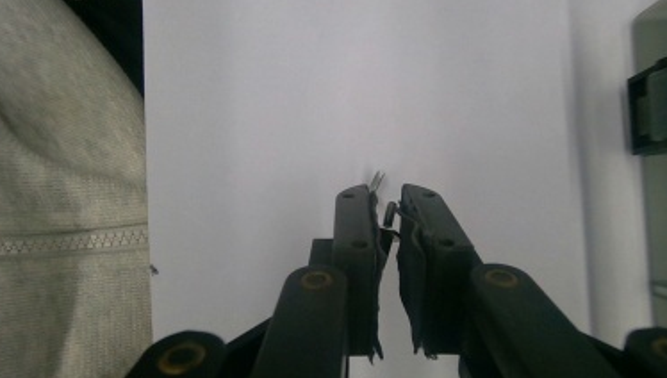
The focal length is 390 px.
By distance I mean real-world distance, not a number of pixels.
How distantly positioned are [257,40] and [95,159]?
0.096m

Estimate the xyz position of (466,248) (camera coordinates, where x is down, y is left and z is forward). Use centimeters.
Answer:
(1.2, -2.6, 7.4)

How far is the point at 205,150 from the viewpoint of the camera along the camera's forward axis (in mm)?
139

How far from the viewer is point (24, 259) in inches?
6.27

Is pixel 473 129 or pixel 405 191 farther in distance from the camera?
pixel 473 129

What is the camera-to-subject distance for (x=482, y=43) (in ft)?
0.447

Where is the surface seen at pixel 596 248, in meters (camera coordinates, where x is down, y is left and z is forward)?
(0.021, -0.094, 0.133)

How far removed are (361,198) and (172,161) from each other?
7.8 centimetres

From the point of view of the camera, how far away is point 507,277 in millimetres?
69

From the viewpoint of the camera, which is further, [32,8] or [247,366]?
[32,8]

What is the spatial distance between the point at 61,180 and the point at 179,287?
2.90 inches

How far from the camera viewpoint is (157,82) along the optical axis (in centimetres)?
14.1

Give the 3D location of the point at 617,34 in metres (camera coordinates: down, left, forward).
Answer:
(-0.056, -0.102, 0.134)

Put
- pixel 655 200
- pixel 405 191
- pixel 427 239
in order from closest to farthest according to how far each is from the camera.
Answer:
pixel 427 239, pixel 405 191, pixel 655 200

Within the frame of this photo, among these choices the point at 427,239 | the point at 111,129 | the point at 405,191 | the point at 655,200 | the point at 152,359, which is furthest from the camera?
the point at 111,129

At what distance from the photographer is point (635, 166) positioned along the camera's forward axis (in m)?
0.133

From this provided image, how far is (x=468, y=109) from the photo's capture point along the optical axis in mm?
136

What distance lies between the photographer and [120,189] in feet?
0.559

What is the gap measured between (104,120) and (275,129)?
9.6 cm

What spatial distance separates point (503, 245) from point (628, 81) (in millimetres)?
70

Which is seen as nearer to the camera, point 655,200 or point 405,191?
point 405,191

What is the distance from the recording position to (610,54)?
0.441 ft

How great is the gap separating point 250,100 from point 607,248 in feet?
0.451
